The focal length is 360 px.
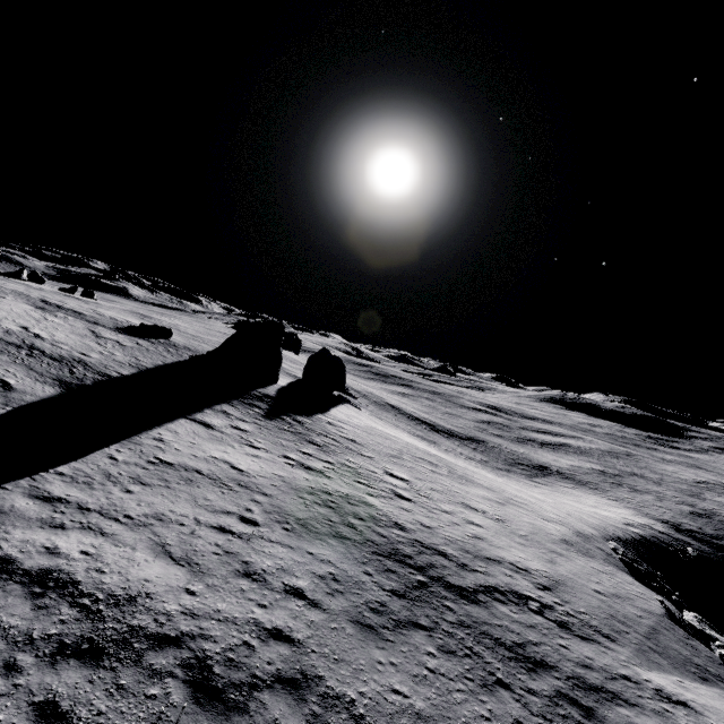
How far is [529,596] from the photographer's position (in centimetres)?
1324

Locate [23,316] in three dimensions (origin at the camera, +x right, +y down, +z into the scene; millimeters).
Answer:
(-25124, -3397, 26844)

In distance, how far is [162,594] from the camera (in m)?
8.48

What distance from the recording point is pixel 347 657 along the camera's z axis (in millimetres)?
8383

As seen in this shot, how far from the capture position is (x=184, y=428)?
1881 centimetres

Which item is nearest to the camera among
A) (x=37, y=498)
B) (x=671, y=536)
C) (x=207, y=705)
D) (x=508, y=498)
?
(x=207, y=705)

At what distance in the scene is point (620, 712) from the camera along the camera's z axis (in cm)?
930

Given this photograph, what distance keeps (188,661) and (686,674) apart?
51.2ft

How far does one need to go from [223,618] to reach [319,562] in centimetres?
359

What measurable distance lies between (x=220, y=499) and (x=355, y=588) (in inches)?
229

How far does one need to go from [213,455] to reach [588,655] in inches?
613

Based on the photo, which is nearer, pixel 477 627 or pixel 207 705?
pixel 207 705

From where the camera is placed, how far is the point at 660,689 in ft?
34.6

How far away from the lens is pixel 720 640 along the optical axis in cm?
1482

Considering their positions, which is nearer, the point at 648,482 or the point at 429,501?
the point at 429,501

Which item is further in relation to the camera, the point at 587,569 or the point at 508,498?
the point at 508,498

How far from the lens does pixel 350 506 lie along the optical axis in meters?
15.7

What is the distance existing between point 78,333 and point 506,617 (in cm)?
3340

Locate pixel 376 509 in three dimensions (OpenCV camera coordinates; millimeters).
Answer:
(631, 6589, 16156)

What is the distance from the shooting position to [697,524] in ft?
187

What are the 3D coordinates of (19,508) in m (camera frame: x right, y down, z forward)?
(-9.28, 3.97, 9.81)

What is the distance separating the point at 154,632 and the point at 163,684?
1.16 m

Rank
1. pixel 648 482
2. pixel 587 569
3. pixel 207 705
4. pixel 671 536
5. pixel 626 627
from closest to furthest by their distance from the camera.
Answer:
pixel 207 705 → pixel 626 627 → pixel 587 569 → pixel 671 536 → pixel 648 482
